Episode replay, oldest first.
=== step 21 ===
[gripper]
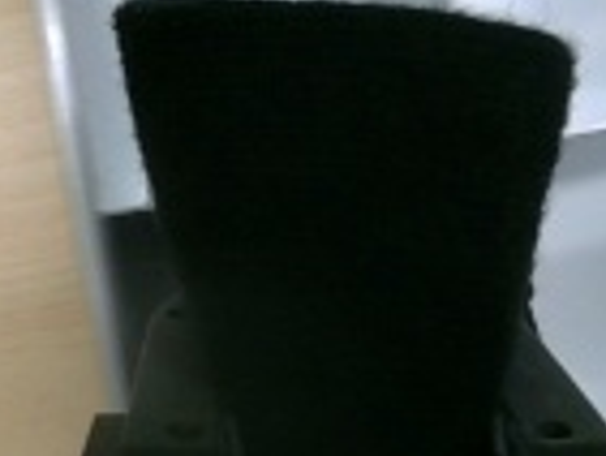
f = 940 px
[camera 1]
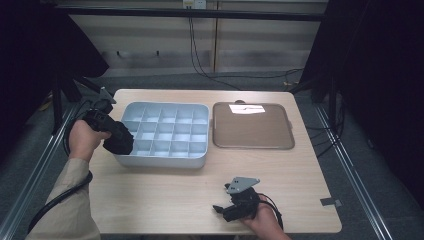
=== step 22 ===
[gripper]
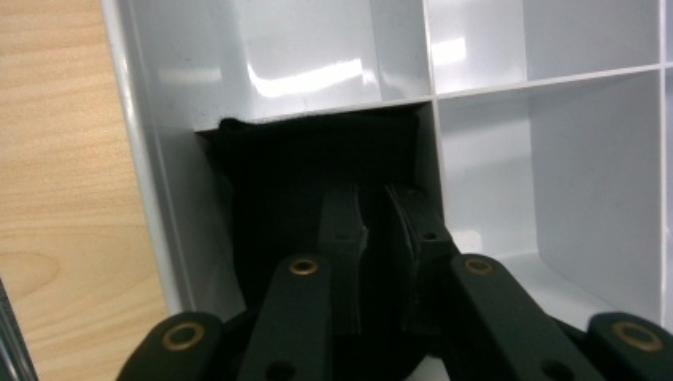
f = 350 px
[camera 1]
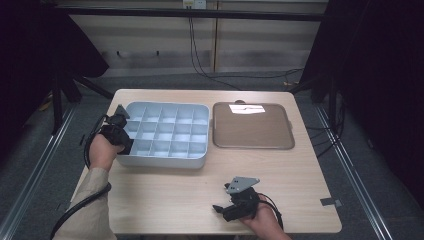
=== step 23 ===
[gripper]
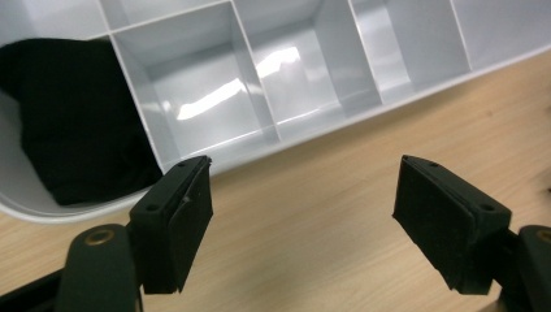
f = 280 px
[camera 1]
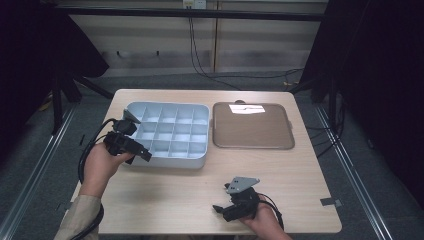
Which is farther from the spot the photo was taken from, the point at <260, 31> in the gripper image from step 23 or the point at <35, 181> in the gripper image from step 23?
the point at <260, 31> in the gripper image from step 23
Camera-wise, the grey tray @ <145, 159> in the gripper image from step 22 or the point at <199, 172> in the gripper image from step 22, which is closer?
the grey tray @ <145, 159> in the gripper image from step 22
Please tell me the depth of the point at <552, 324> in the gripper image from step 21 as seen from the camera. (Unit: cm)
about 21.1cm
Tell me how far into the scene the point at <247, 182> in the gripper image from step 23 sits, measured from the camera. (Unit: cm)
about 20.3cm
